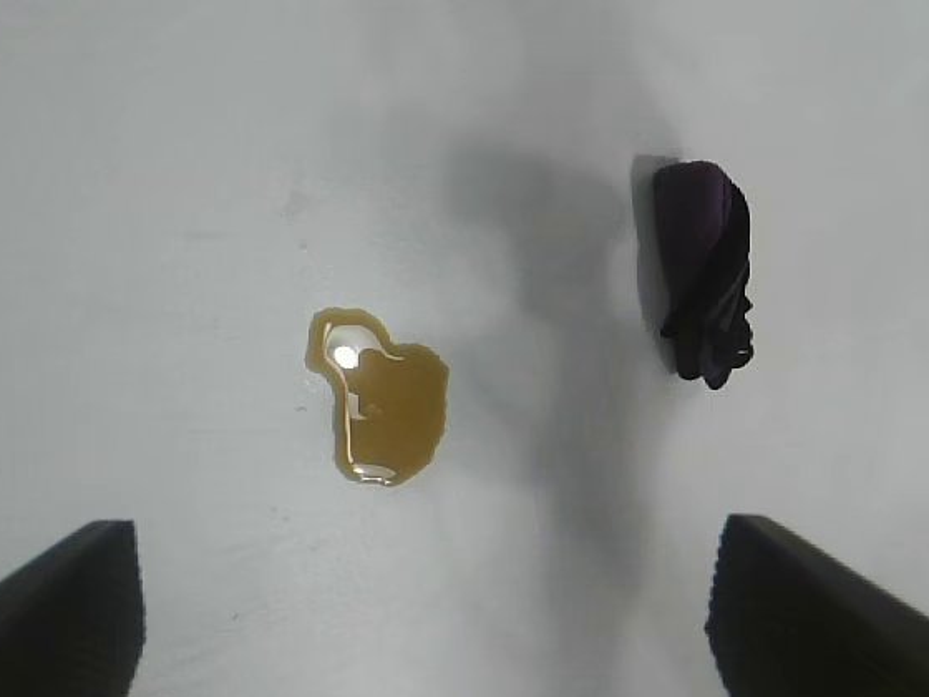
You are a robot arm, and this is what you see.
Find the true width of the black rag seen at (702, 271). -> Probably around 4cm.
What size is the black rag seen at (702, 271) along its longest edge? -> I'd put the black rag seen at (702, 271) at 11cm.
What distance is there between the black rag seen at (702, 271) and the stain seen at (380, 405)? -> Estimated: 17cm.
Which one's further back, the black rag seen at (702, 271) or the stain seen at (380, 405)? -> The black rag, by depth.
